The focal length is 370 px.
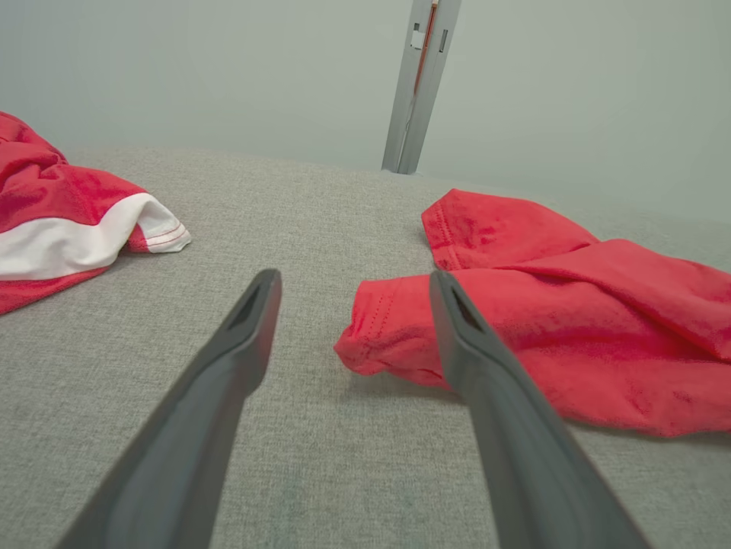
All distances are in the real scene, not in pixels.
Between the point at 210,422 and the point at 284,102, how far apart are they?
2.288 ft

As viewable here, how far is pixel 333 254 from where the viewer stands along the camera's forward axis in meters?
0.272

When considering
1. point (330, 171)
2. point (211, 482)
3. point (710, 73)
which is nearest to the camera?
point (211, 482)

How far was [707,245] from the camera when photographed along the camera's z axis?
40.8 cm

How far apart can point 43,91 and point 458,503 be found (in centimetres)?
87.0

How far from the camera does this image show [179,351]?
191 millimetres

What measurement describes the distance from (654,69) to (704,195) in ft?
1.205

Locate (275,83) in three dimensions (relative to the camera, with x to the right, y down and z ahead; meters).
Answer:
(-0.160, -0.340, 0.641)

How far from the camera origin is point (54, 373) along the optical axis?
17.0 centimetres

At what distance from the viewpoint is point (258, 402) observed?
17.8 centimetres

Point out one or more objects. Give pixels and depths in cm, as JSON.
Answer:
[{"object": "bench", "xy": [283, 206], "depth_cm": 31.5}, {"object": "garment", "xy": [619, 329], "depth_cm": 21.0}]

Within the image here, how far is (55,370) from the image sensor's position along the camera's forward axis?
0.172m

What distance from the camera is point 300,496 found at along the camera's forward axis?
0.153m

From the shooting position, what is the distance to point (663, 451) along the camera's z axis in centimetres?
19.6

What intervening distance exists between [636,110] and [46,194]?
3.031 feet

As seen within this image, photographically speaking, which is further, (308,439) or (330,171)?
(330,171)

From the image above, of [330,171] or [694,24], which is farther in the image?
[694,24]

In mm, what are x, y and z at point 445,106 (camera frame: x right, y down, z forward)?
(148, -313, 691)
